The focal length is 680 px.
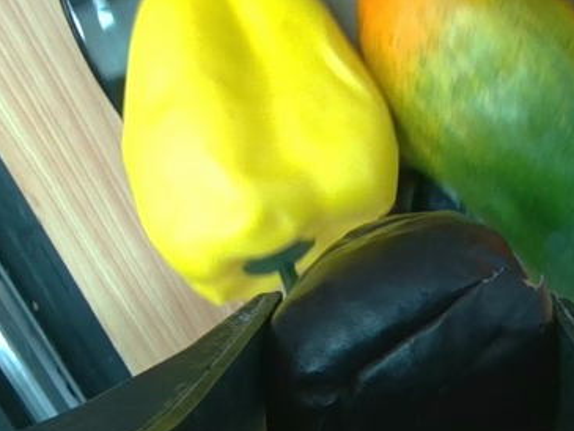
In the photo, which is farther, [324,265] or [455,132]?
[455,132]

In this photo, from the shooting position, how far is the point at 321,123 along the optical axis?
0.171 meters

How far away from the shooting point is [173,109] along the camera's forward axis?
6.67 inches

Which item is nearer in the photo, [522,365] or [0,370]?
[522,365]

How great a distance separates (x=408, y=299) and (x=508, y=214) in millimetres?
73

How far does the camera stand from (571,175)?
16.6 cm

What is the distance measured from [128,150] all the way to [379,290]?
0.282 ft

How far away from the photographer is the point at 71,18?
0.226 m

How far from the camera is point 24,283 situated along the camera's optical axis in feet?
0.987

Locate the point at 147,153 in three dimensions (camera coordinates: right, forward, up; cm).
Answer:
(-3.2, 17.2, 1.5)

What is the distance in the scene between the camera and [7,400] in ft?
0.994

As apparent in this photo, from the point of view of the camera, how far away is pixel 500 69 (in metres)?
0.165

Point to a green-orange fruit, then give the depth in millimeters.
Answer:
(508, 95), 166 millimeters

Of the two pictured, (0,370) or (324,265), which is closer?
(324,265)

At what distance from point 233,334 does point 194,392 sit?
27 mm

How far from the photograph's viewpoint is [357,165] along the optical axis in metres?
0.170

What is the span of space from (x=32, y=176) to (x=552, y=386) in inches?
8.75

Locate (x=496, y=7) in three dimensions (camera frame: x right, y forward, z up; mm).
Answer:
(53, 166, 53)
